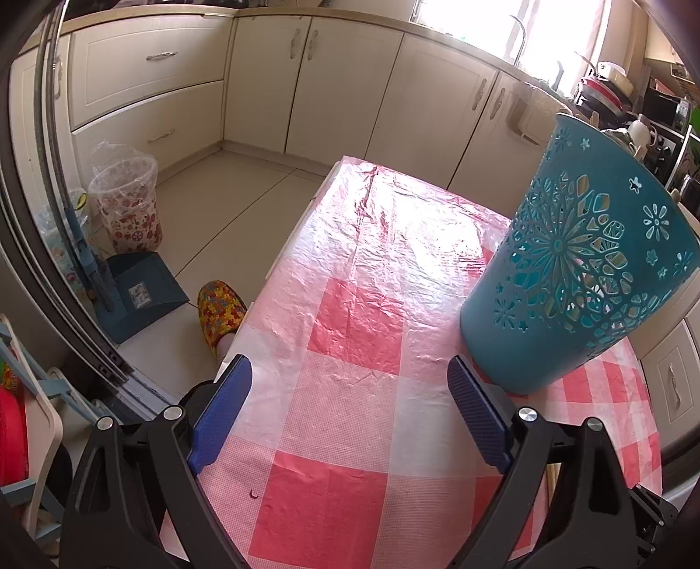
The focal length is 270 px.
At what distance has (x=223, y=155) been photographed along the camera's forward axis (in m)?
1.125

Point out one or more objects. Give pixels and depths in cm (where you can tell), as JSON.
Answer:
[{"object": "patterned slipper", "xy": [221, 313], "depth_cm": 50.3}, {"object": "basket", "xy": [582, 263]}, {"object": "blue dustpan", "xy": [140, 293], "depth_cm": 55.9}, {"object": "flowered bin", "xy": [129, 206], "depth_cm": 50.4}]

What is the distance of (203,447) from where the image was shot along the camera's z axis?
0.061 meters

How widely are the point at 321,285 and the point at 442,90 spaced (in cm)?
98.7

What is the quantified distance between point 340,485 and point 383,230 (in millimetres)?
195

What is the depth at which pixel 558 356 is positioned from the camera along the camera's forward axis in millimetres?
114

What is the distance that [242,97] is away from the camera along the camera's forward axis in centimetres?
95.0

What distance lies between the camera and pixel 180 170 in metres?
0.959

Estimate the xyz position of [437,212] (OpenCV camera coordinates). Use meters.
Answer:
(0.101, -0.080, 0.285)

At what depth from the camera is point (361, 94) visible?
0.854 m

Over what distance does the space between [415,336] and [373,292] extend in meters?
0.041

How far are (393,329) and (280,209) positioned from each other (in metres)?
0.883

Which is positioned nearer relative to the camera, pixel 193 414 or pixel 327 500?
pixel 193 414

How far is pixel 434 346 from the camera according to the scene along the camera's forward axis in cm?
16.5

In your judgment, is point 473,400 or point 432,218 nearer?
point 473,400

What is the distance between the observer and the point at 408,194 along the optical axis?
293 millimetres

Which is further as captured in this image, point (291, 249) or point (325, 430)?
point (291, 249)

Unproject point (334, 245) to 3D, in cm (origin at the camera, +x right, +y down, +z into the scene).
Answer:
(-1.0, -2.9, 19.9)
